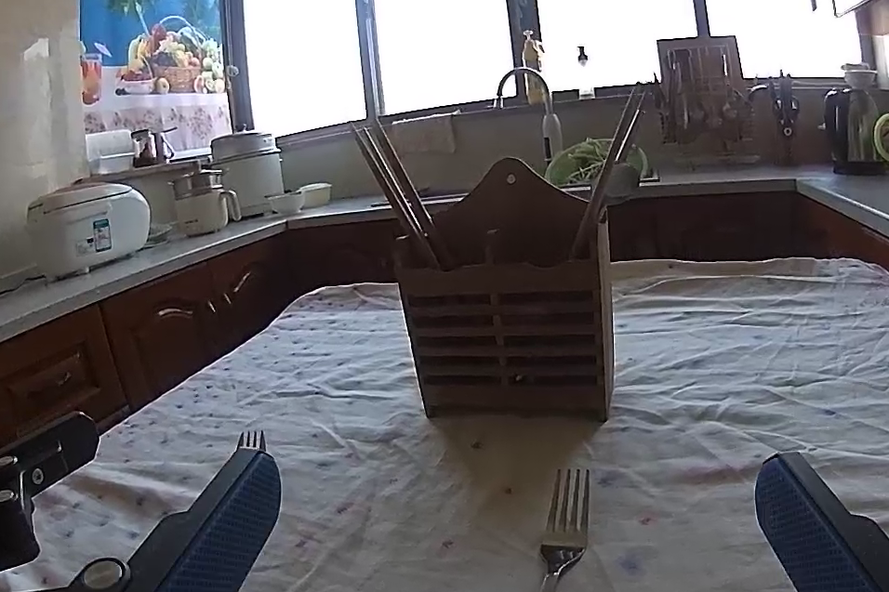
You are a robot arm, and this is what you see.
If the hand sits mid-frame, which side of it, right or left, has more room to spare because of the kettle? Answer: left
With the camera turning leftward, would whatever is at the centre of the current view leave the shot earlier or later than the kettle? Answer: later
